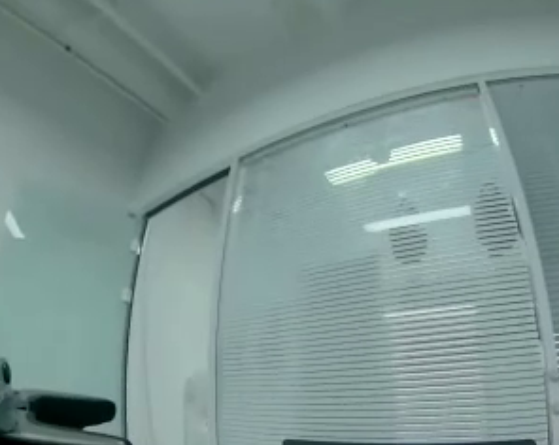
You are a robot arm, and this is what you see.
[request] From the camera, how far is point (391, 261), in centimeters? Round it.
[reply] Approx. 95 centimeters
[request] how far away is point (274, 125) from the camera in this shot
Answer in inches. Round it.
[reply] Approx. 69 inches
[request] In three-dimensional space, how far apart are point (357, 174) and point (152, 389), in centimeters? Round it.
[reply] Approx. 167 centimeters
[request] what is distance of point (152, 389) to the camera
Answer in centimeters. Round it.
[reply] Approx. 158 centimeters
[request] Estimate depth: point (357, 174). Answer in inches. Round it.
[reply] Approx. 49 inches
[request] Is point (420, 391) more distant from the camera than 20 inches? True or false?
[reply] True
